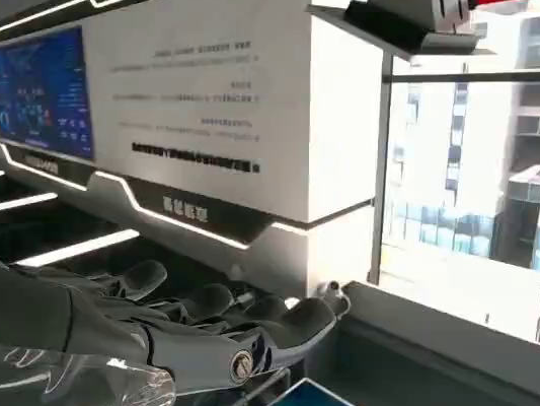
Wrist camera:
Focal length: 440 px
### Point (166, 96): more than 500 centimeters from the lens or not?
Nope

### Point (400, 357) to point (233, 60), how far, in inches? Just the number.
96.2

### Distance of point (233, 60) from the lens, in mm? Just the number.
3165

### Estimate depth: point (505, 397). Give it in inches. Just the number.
113.3

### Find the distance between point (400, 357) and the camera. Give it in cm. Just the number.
327.0

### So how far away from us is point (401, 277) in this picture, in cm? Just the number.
386.2

